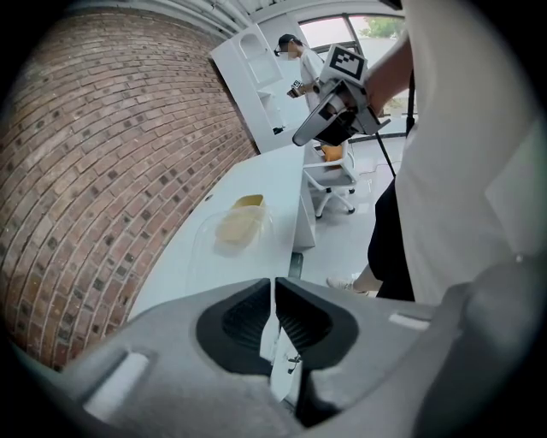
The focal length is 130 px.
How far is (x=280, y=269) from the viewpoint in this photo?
254mm

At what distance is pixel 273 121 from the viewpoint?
1.604m

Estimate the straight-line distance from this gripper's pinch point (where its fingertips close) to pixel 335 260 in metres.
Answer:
0.938

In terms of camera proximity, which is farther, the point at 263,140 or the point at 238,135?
the point at 263,140

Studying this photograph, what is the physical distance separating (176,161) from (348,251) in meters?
1.288

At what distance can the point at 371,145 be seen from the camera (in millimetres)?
1843

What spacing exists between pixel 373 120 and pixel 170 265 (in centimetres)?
69.7

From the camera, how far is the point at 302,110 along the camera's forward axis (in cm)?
163.5

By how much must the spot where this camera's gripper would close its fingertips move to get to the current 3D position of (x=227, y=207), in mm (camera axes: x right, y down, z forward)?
(-200, -93, 408)

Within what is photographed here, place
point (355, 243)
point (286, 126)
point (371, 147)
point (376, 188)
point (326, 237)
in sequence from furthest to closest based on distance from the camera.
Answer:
point (371, 147) → point (286, 126) → point (376, 188) → point (326, 237) → point (355, 243)

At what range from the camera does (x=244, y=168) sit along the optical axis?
82.0 centimetres

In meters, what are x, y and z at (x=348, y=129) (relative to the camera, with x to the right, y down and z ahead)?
(0.140, -0.164, 0.196)

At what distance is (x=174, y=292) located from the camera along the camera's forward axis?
293 millimetres

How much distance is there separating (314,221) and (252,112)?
1.260 metres

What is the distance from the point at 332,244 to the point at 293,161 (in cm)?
73.2

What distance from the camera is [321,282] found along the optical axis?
0.815 meters

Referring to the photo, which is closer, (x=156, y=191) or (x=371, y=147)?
(x=156, y=191)

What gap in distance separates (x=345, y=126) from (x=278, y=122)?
6.076ft

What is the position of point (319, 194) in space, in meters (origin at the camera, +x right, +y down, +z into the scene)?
(0.493, -0.244, 1.352)

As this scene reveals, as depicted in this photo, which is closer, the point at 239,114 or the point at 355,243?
the point at 355,243

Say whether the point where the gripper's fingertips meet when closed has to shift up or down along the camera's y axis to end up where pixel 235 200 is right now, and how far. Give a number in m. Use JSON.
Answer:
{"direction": "up", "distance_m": 0.123}

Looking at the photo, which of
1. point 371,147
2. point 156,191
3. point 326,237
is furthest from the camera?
point 371,147

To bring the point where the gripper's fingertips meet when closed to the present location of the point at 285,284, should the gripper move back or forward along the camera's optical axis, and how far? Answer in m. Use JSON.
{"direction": "back", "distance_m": 0.019}

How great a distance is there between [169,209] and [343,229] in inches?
48.44

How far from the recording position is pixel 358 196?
3.964 ft

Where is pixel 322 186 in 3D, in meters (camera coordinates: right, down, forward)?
(0.376, -0.239, 0.949)

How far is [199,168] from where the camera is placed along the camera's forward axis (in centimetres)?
73.7
